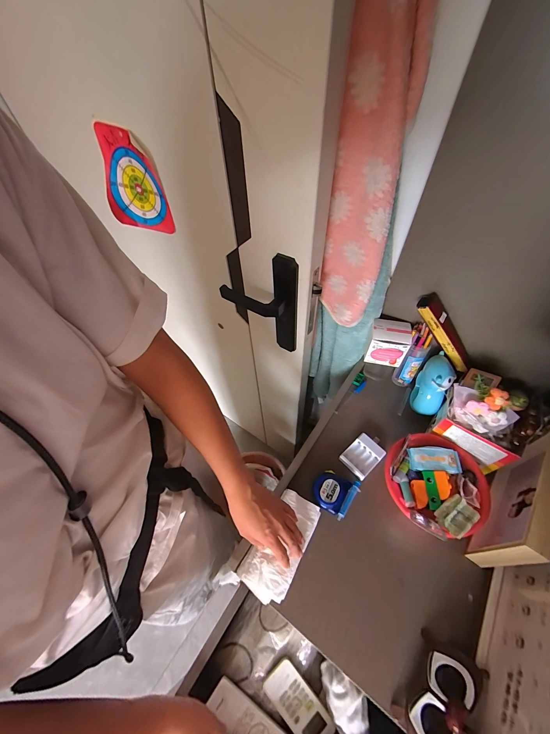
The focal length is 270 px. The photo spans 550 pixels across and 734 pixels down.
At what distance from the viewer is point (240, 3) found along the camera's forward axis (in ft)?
1.002

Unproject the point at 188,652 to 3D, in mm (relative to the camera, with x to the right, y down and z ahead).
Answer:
(-265, 879, 844)

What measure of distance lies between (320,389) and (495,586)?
1.808 ft

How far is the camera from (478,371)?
1.783ft

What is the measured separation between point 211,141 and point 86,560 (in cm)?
53.6

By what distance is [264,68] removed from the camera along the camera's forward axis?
1.084ft

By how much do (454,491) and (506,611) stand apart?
0.162 metres

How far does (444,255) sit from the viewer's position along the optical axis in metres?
0.491

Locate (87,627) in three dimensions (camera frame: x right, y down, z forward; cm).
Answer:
(-19.3, 26.8, 28.3)

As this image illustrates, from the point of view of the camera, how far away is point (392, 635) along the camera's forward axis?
16.64 inches

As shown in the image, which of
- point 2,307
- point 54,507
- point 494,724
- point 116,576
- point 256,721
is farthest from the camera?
point 256,721

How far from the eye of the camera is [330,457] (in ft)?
1.896

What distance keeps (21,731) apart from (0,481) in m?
0.288

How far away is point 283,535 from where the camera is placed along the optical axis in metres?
0.426

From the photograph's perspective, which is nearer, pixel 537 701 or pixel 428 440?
pixel 537 701

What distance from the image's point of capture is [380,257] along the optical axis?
1.513 feet

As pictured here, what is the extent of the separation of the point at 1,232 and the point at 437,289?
0.590 m

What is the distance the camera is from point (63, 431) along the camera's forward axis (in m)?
0.210

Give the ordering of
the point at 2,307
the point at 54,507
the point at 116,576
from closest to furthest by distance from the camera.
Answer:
the point at 2,307, the point at 54,507, the point at 116,576

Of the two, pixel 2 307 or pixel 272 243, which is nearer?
pixel 2 307

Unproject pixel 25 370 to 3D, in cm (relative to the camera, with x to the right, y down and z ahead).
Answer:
(-16.5, 0.2, 18.2)

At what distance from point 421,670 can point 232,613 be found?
300mm

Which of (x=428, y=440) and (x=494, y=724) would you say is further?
(x=428, y=440)
